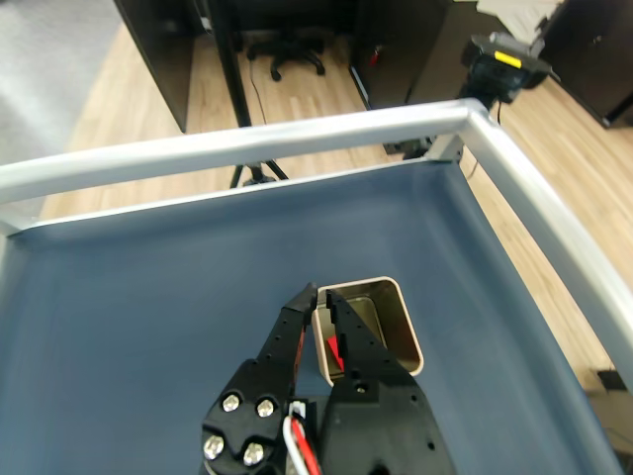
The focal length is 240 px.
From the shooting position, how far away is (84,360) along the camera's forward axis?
0.272 meters

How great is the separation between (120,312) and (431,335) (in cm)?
38.3

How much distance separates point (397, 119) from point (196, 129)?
5.398 ft

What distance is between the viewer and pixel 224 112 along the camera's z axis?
66.52 inches

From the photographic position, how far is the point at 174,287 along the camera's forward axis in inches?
12.49

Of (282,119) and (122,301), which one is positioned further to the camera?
(282,119)

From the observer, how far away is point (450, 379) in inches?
10.85

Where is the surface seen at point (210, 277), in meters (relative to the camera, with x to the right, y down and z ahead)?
(-0.133, 0.054, 0.326)

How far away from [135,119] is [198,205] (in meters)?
1.691

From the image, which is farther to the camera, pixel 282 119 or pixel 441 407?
pixel 282 119

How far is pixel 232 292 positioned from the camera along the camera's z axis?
1.043 feet

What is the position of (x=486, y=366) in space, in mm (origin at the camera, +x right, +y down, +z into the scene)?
(205, 150, 282)

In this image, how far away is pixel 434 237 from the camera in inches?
14.32

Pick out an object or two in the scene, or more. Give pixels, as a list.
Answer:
- tin (396, 322)

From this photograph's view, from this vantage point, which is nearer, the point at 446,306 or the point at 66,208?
the point at 446,306

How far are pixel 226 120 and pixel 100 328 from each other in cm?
167.3

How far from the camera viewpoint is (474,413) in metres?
0.261

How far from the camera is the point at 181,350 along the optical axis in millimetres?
282
